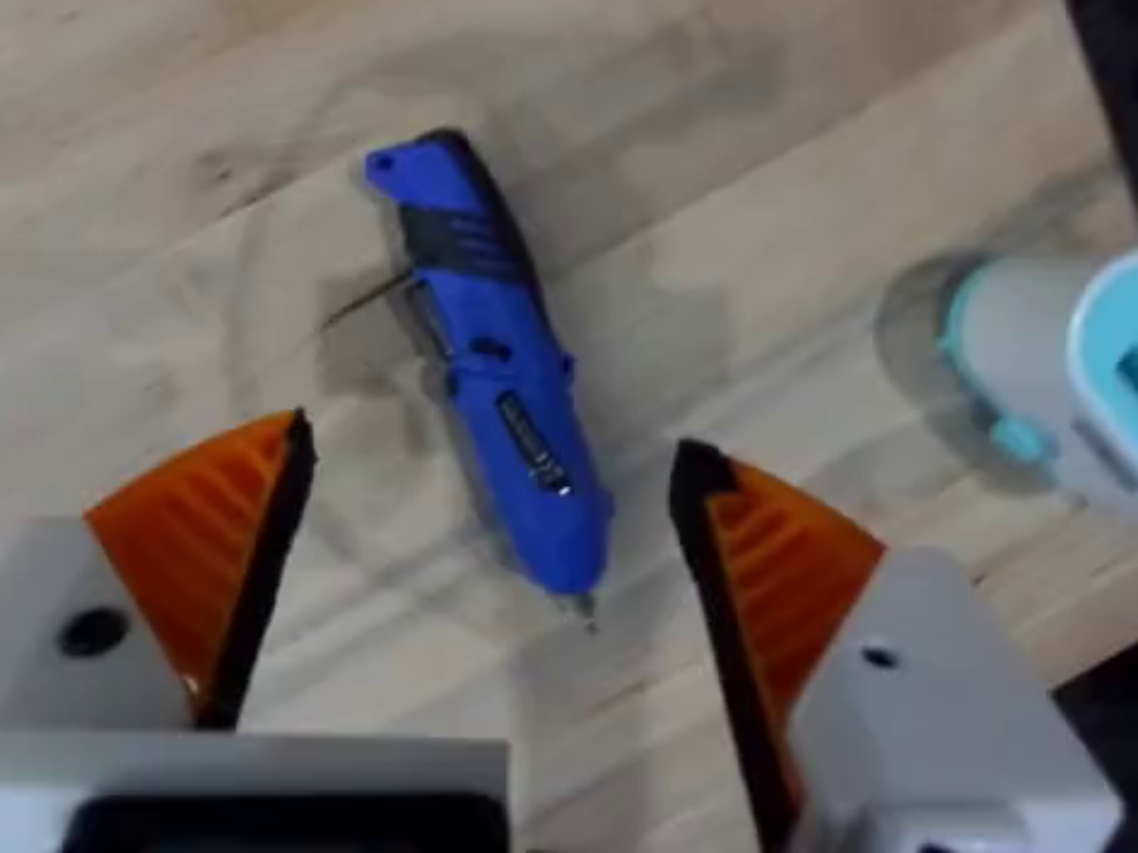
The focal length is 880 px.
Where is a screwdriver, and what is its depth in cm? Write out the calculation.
Position in the image: (493, 398)
Edges: (448, 395), (562, 350)
Size in pixels = √((562 − 448)² + (395 − 350)²) = 123 px
True size ≈ 5.1 cm
Distance from the camera = focal length × true size / size in pixels = 880 × 5.1 / 123 = 36.5 cm
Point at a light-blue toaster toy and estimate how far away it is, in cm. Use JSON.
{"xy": [1119, 381], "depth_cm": 33.7}
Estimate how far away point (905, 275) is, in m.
0.416
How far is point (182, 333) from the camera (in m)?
0.378
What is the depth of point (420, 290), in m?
0.386
